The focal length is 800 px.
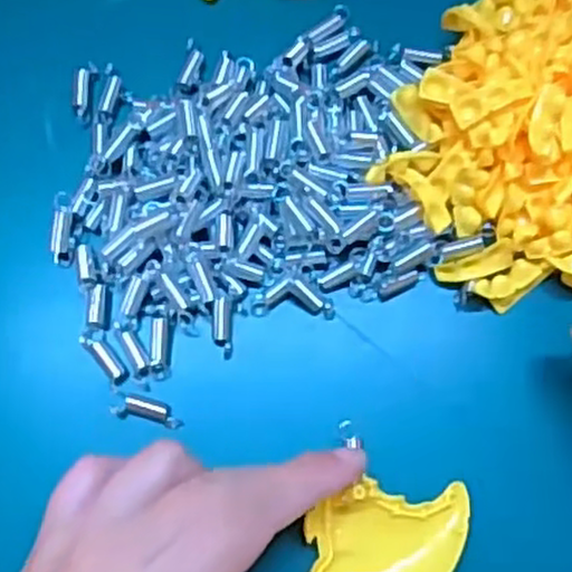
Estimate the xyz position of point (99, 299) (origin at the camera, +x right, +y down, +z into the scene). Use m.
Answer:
(-0.071, 0.006, 0.309)

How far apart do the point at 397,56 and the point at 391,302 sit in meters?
0.102

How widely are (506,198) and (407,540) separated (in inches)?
5.20

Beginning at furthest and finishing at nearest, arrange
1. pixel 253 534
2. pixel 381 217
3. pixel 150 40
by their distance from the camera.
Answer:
pixel 150 40
pixel 381 217
pixel 253 534

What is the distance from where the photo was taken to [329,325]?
0.314 meters

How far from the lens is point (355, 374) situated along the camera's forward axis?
31.2cm

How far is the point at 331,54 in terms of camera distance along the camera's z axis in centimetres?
33.1

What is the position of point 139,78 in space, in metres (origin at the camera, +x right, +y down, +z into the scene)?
(-0.060, -0.085, 0.332)

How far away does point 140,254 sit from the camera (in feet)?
0.995

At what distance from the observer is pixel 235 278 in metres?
0.308

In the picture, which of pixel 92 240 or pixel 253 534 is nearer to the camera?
pixel 253 534

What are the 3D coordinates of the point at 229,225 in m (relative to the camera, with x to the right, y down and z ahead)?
(-0.021, -0.023, 0.306)

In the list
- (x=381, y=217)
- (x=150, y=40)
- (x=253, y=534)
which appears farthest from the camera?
(x=150, y=40)

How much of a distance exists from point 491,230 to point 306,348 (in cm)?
8.4

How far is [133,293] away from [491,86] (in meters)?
0.152

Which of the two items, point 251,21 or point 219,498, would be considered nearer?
point 219,498

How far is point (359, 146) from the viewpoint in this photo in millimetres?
309

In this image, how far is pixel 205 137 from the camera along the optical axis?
0.307m

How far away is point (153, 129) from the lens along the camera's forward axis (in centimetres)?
31.7

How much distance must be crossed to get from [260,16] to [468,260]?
0.137m

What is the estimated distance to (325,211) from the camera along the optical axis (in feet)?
0.984

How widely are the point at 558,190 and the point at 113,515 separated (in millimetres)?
195

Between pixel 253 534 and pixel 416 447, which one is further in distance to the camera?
pixel 416 447
